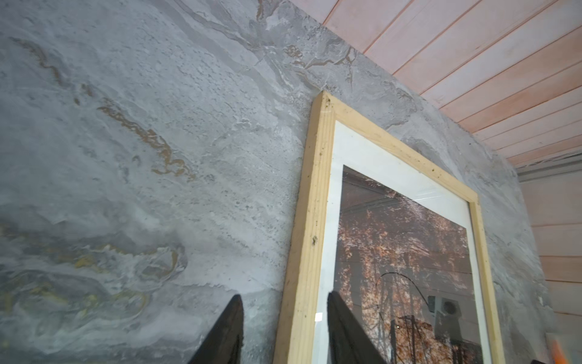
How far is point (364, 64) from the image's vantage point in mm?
301

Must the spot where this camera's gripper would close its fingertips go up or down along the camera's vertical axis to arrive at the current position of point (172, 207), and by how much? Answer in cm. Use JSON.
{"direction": "up", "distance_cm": 3.8}

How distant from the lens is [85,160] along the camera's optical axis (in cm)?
12.5

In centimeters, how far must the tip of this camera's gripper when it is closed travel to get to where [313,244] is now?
7.7

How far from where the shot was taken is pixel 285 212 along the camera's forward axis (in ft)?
0.600

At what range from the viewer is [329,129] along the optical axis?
8.13 inches

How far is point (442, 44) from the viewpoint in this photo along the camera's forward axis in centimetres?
29.6

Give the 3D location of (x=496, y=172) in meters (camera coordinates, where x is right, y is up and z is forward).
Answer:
(0.490, 0.034, 0.473)

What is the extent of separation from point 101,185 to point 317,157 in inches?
6.28

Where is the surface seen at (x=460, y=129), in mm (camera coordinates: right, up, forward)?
(368, 115, 426)

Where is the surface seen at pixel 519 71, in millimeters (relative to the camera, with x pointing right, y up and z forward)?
(376, 174, 326)

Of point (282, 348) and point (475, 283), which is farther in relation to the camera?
point (475, 283)

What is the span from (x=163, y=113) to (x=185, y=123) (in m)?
0.016

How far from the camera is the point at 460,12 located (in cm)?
26.1

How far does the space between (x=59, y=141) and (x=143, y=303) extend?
10.3 centimetres

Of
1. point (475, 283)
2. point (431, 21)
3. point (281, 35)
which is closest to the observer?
point (281, 35)

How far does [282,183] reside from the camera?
7.40 inches

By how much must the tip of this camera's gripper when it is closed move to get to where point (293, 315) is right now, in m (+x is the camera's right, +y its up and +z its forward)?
(0.007, -0.034, 0.053)

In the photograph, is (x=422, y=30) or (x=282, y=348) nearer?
(x=282, y=348)

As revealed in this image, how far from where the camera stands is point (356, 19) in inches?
10.78

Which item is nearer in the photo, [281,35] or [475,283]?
[281,35]

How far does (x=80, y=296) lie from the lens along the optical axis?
0.111m

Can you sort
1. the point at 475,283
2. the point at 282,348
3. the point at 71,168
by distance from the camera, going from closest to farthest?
1. the point at 71,168
2. the point at 282,348
3. the point at 475,283

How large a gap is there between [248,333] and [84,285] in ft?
0.337

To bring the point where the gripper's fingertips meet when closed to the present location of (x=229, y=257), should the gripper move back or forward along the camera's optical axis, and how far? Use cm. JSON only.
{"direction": "forward", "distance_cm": 5.7}

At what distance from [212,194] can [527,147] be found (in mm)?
737

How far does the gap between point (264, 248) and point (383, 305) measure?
13.4 cm
